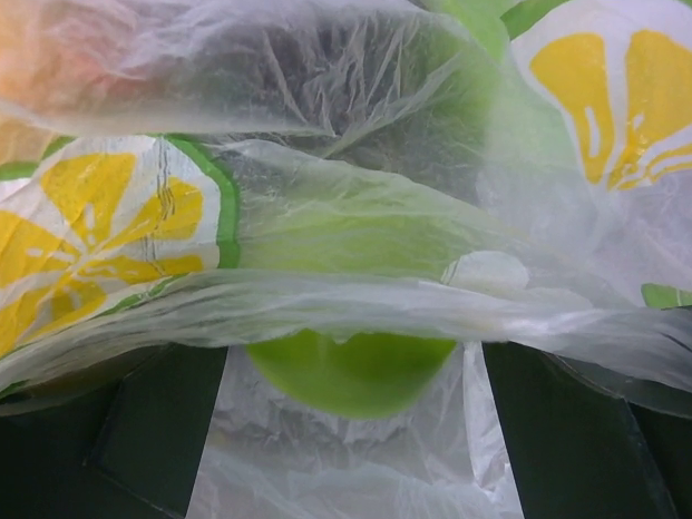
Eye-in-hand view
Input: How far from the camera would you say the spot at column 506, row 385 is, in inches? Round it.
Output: approximately 5 inches
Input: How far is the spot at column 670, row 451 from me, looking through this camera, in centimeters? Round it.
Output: approximately 6 centimeters
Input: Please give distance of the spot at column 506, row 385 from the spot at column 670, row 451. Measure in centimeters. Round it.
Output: approximately 6 centimeters
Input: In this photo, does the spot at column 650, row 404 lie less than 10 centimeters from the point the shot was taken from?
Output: yes
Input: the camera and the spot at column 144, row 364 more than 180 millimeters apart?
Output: no
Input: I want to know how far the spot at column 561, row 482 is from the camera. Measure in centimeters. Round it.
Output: approximately 9 centimeters
